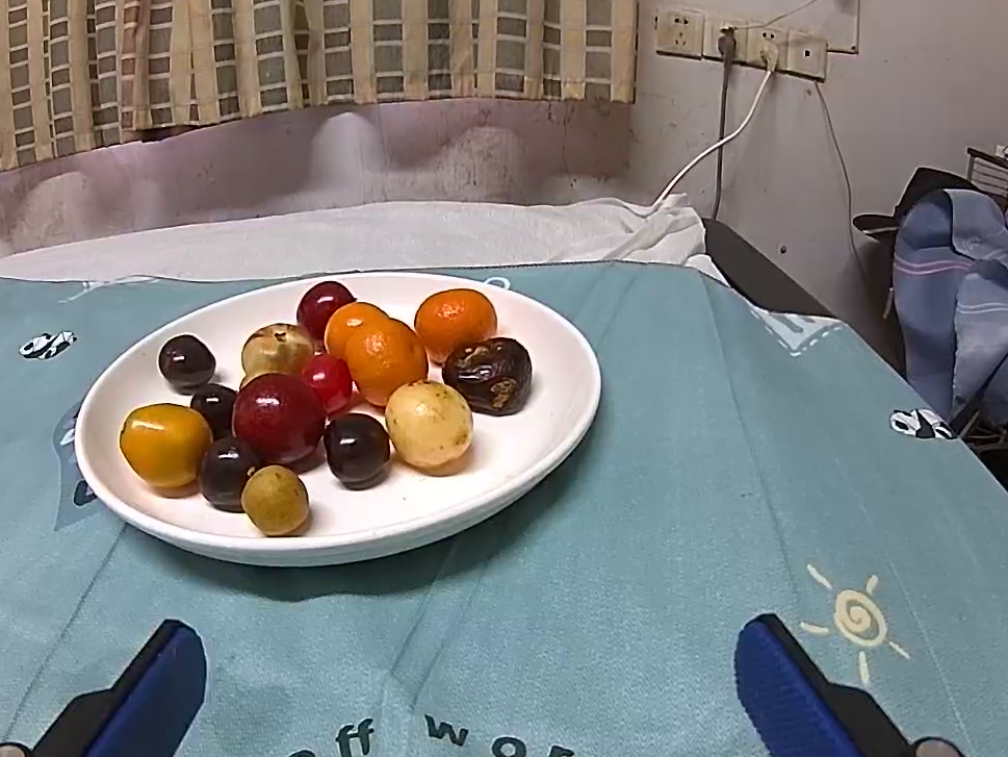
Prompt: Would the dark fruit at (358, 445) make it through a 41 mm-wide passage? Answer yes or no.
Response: yes

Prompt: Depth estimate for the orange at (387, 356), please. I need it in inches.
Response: 11.9 in

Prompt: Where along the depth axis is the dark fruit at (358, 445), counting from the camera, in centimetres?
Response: 26.2 cm

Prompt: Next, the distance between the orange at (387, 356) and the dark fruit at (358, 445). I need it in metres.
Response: 0.059 m

